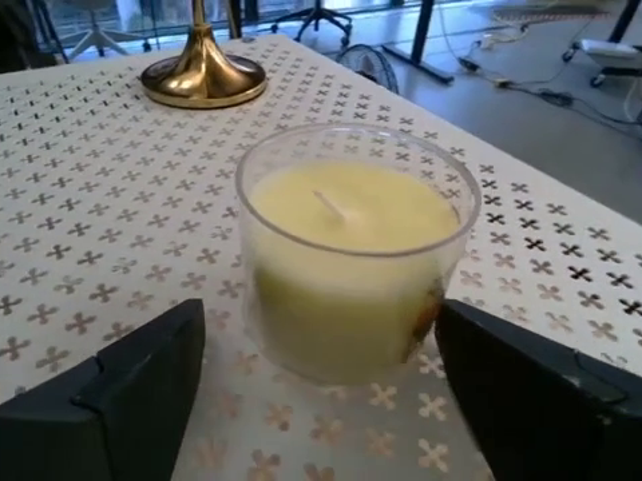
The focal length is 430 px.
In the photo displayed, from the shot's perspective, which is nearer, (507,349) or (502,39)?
(507,349)

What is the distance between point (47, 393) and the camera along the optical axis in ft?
0.190

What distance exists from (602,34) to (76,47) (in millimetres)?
4105

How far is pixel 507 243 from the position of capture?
0.482ft

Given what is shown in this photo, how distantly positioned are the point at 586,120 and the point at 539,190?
9.785 ft

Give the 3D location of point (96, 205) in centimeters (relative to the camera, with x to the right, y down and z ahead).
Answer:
(-7.9, -1.2, 14.6)

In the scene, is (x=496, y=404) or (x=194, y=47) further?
(x=194, y=47)

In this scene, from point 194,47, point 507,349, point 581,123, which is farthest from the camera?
point 581,123

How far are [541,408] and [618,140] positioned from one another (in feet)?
9.652

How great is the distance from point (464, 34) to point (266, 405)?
423.8 cm

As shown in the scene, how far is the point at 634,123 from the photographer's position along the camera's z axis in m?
2.673

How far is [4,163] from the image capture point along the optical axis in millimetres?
160

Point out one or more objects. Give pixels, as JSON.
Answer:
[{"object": "glass", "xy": [353, 261]}]

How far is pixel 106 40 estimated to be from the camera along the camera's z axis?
9.466ft

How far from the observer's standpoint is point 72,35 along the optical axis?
2854mm

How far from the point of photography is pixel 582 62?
11.187ft

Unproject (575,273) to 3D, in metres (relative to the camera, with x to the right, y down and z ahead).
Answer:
(0.078, 0.010, 0.138)

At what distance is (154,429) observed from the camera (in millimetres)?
72
